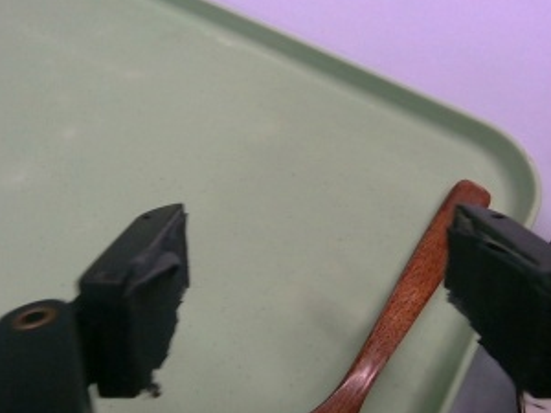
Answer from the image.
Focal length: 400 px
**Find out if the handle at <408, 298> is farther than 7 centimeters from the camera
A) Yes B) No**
A)

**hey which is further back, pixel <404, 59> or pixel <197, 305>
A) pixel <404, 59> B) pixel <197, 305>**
A)

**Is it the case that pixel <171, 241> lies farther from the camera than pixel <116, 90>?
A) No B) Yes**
A)

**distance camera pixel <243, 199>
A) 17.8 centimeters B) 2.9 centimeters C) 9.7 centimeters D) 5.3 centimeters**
A)

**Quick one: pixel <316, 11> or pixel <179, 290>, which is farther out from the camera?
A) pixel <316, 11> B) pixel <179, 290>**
A)

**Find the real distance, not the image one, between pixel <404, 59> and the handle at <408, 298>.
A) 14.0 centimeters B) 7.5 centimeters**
A)

